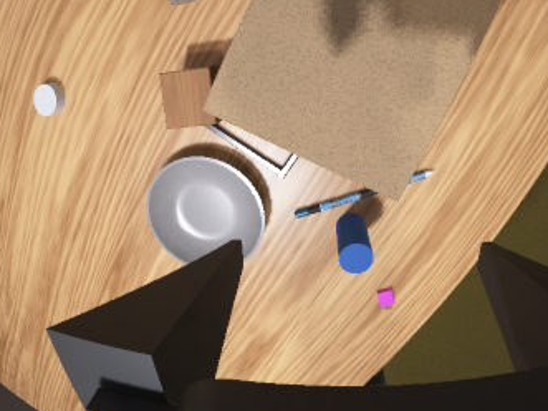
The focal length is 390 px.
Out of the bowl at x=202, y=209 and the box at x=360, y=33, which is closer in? box
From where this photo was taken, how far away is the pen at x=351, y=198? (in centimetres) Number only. 33.4
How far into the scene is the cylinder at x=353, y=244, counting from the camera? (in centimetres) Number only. 29.2
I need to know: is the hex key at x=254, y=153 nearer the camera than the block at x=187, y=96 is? no
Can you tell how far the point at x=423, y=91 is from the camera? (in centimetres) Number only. 20.7
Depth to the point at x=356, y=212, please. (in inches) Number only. 13.6
